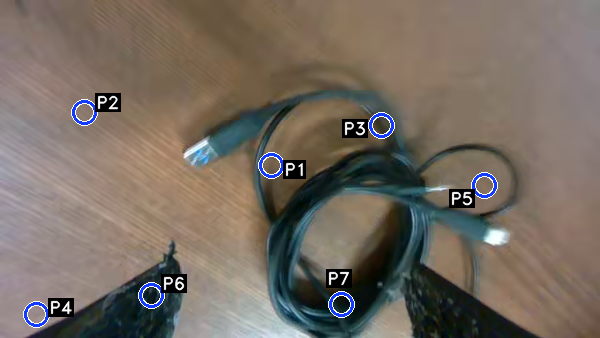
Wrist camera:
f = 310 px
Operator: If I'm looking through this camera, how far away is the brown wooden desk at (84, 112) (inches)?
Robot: approximately 5.4 in
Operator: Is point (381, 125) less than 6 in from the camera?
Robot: no
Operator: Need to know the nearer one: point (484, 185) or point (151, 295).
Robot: point (151, 295)
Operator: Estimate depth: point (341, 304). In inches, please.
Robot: approximately 6.9 in
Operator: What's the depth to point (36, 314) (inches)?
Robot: approximately 5.2 in
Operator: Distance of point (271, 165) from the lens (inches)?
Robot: approximately 6.4 in
